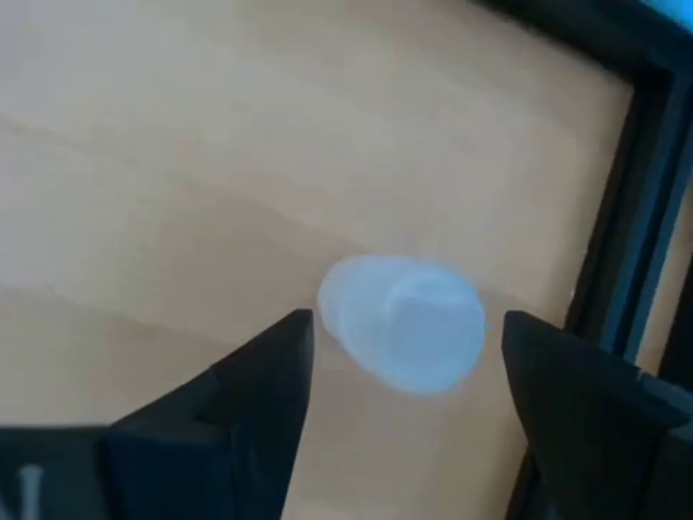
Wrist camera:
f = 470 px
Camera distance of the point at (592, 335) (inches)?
7.1 inches
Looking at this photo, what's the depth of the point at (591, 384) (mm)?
73 millimetres
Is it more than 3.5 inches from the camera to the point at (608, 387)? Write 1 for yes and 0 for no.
0
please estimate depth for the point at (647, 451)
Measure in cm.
6.0 centimetres
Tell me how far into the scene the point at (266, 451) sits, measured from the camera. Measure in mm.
75 millimetres
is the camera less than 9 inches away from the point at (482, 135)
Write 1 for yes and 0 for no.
1
